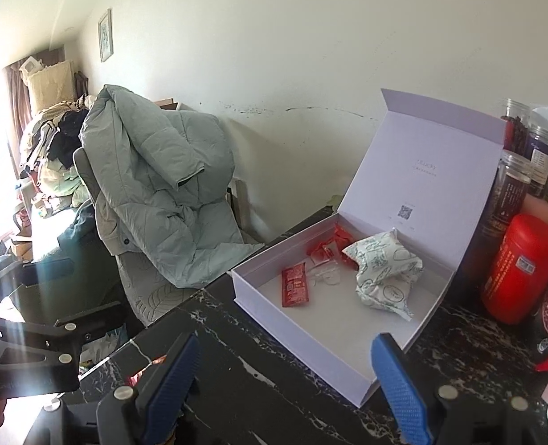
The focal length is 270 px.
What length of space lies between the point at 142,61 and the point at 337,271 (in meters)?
1.475

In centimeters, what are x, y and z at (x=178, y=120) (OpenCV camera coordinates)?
(-32.8, -36.0, 86.5)

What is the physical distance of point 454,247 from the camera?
332 millimetres

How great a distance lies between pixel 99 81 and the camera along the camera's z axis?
175.7 cm

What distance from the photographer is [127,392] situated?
6.5 centimetres

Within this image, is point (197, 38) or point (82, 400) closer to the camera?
point (82, 400)

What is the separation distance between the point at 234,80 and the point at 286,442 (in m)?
0.937

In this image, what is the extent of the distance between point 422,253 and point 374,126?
1.147 ft

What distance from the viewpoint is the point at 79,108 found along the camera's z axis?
1794mm

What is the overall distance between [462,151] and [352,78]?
32.8 centimetres

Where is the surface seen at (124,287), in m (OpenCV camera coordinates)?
(-0.477, 0.190, 0.762)

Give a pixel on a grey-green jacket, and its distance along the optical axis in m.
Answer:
[158, 204], 0.760 m

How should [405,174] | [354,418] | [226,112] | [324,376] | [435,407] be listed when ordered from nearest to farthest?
1. [435,407]
2. [354,418]
3. [324,376]
4. [405,174]
5. [226,112]

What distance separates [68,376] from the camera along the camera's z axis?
0.087 metres

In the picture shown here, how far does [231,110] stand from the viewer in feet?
2.911

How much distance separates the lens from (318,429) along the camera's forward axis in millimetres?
215

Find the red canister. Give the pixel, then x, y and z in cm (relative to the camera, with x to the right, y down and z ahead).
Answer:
(519, 267), at (33.4, 4.5, 25.8)

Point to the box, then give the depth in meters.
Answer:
[319,347], 0.249 meters

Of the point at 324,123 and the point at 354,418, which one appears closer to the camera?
the point at 354,418

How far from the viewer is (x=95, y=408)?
0.191 ft
